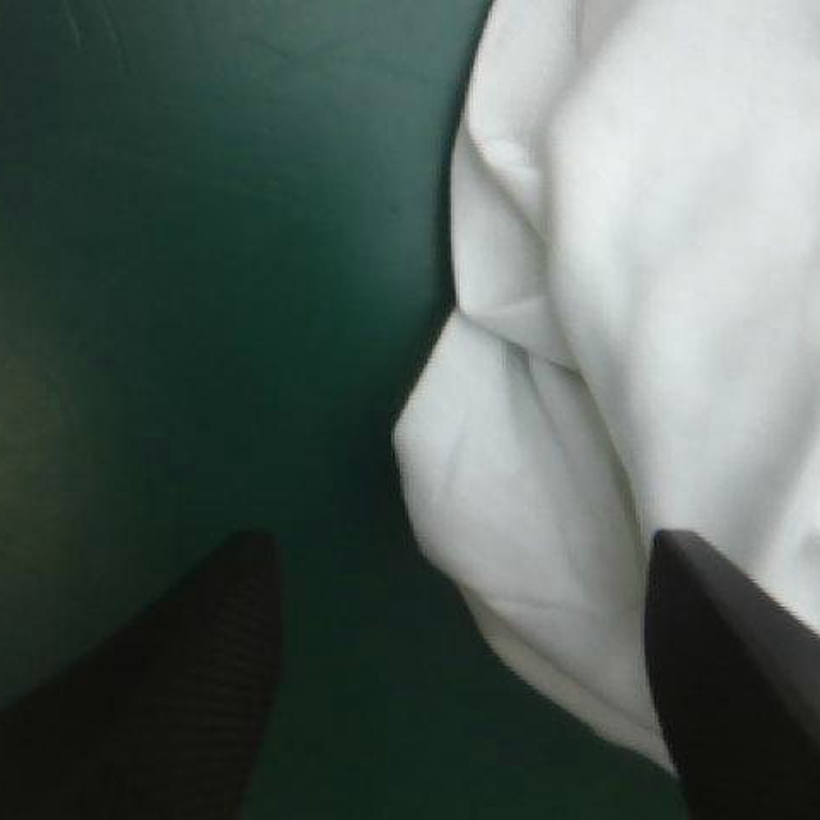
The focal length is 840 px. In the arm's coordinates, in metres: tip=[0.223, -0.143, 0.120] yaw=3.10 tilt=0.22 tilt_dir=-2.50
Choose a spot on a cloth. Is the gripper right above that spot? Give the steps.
Cloth: pixel (730, 328)
Going straight down, the gripper lands at: (439, 504)
Error right in the image ≈ 0.046 m
Error up in the image ≈ 0.032 m
Image right, in the arm's axes = (cos(yaw), sin(yaw)) = (cos(3.10), sin(3.10)) = (-0.999, 0.042)
Image up, in the arm's axes = (-sin(yaw), cos(yaw)) = (-0.042, -0.999)
Move = error right · image right + error up · image up = 0.046 · (-0.999, 0.042) + 0.032 · (-0.042, -0.999) = (-0.047, -0.030) m
Goal = tip + move = (0.223, -0.143) + (-0.047, -0.030) = (0.176, -0.173) m
Length of the move = √((-0.047)² + (-0.030)²) = 0.056 m
Lined up (within 0.02 m)? 0.056 ≥ 0.02, so no
